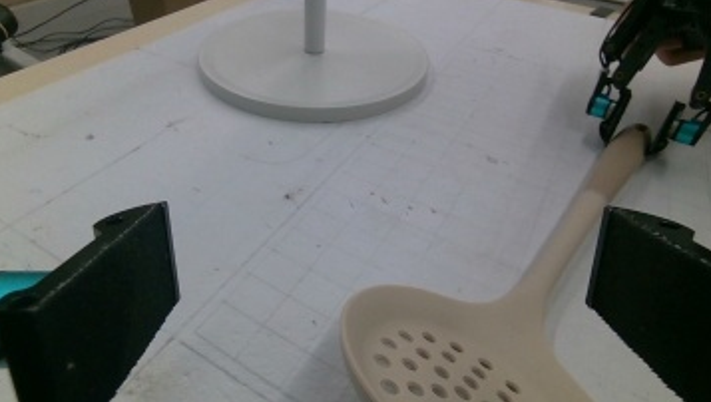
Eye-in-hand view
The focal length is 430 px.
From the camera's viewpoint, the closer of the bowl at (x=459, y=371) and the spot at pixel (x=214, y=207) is the bowl at (x=459, y=371).
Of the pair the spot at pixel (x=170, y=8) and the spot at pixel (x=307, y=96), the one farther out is the spot at pixel (x=170, y=8).
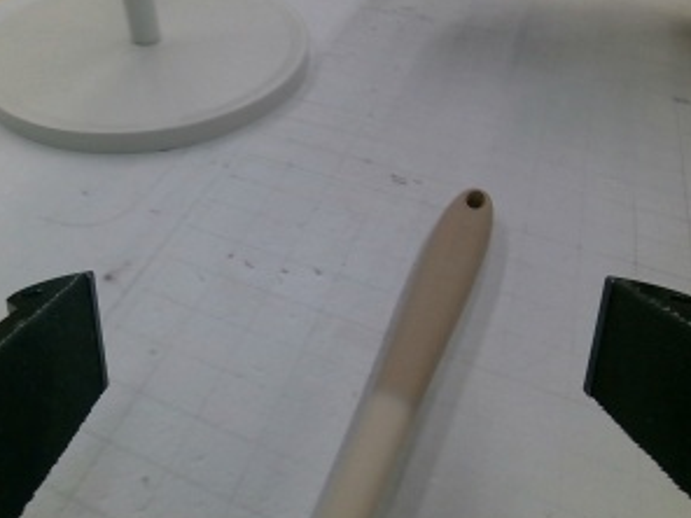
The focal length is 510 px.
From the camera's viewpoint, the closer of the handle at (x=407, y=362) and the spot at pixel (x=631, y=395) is the spot at pixel (x=631, y=395).
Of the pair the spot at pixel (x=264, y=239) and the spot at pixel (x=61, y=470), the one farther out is the spot at pixel (x=264, y=239).
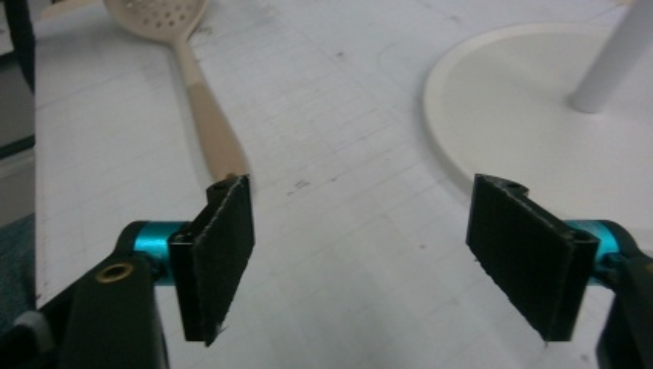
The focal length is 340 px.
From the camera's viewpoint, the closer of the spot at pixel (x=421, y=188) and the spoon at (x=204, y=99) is the spot at pixel (x=421, y=188).
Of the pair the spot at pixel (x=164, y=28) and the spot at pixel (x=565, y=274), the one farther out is the spot at pixel (x=164, y=28).
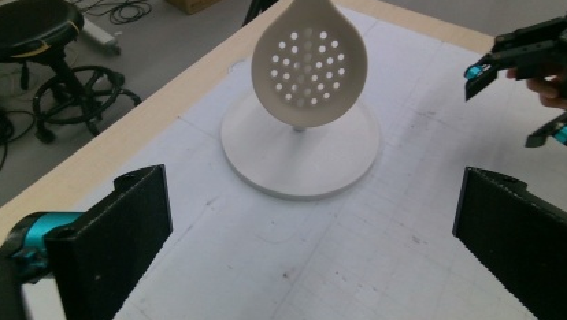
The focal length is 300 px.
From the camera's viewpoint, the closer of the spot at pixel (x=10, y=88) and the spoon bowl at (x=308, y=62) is the spoon bowl at (x=308, y=62).
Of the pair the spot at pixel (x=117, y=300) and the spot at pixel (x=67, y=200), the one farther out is the spot at pixel (x=67, y=200).
